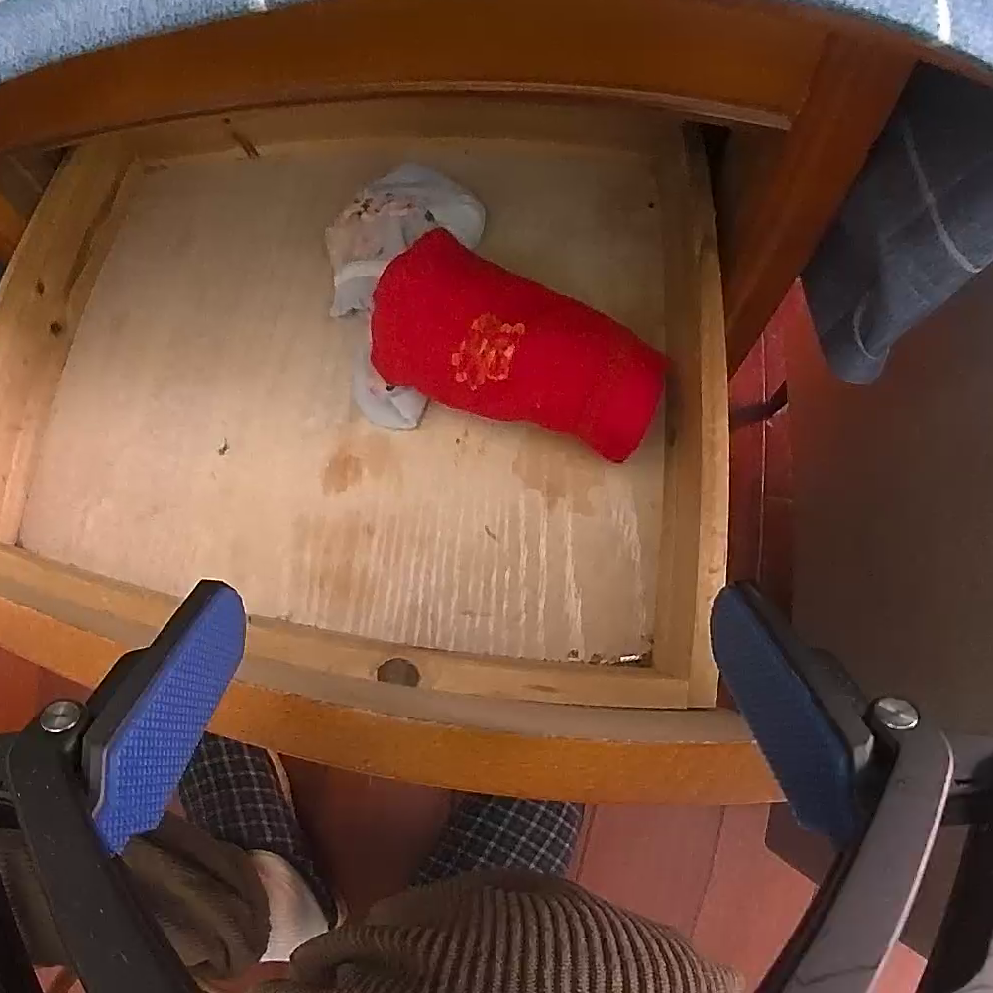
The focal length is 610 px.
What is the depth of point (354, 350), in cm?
31.4
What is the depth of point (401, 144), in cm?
36.5
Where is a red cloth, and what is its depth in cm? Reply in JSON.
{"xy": [461, 330], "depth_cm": 26.9}
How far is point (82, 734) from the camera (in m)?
0.06
